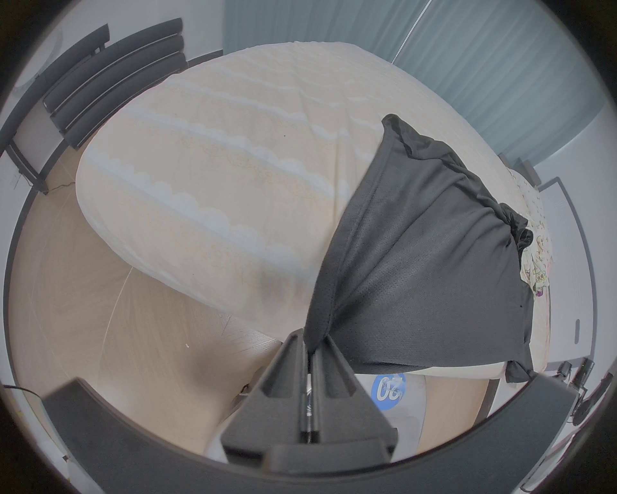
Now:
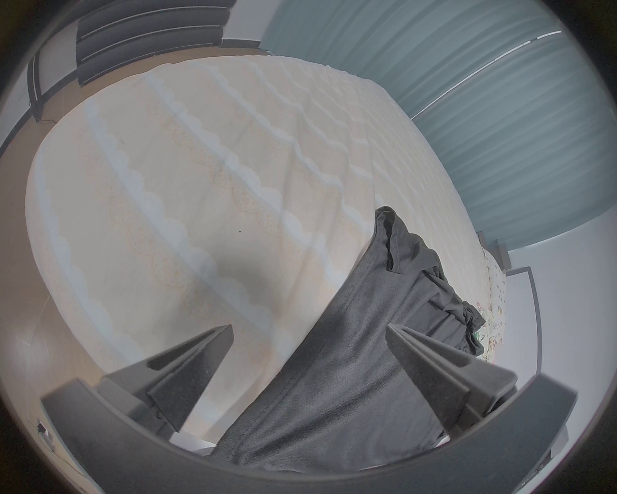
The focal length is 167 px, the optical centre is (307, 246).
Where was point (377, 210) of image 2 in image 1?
[382, 120]
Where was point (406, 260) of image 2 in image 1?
[422, 150]
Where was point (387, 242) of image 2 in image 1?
[400, 138]
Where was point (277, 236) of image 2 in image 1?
[312, 135]
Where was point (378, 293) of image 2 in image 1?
[406, 169]
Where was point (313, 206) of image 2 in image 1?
[330, 119]
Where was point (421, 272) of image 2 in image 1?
[440, 160]
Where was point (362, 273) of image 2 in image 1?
[386, 154]
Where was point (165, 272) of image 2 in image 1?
[239, 162]
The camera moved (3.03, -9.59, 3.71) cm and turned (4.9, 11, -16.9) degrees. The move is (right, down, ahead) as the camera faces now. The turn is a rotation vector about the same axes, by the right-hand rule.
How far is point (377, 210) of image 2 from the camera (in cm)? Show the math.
Same point in image 1: (382, 120)
Lens distortion: too large to triangulate
Depth by eye ~ 21.5 cm
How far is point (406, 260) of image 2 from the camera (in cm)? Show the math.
Same point in image 1: (422, 150)
Lens distortion: too large to triangulate
Depth by eye ~ 20.7 cm
